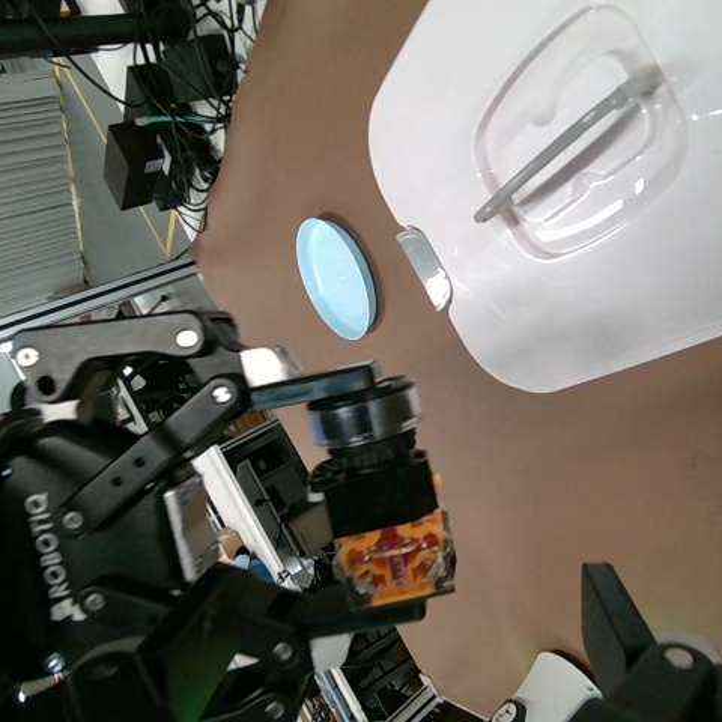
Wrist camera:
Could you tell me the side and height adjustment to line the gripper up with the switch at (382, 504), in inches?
left 0.4 inches, up 0.5 inches

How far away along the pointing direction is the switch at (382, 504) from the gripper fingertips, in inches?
0.8 inches

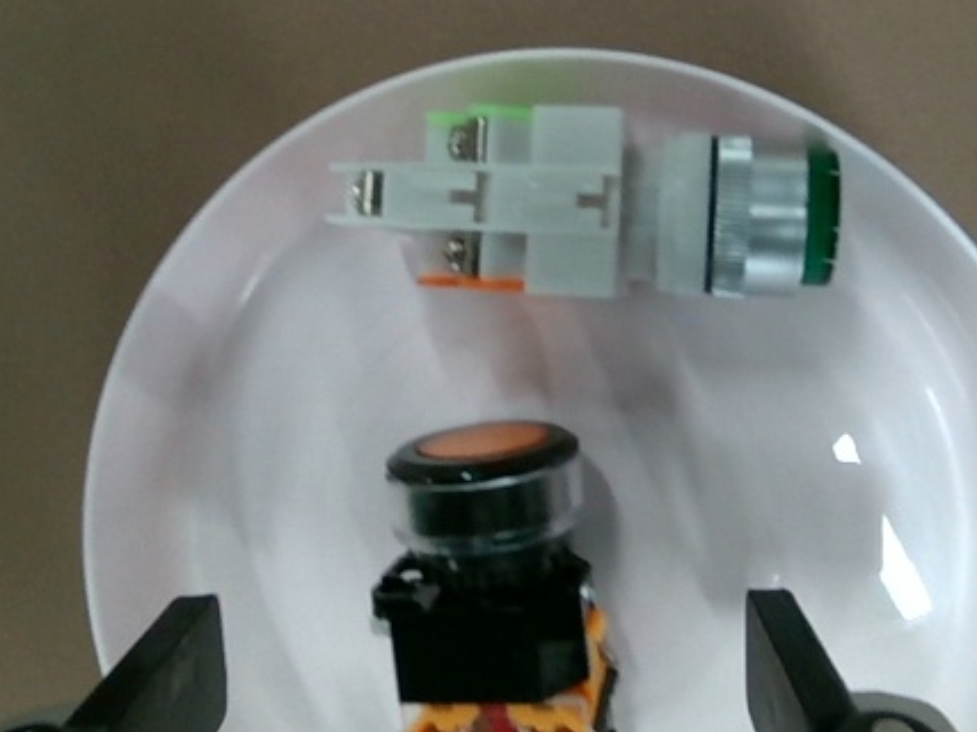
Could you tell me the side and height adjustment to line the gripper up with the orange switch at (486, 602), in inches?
right 0.0 inches, up 0.3 inches

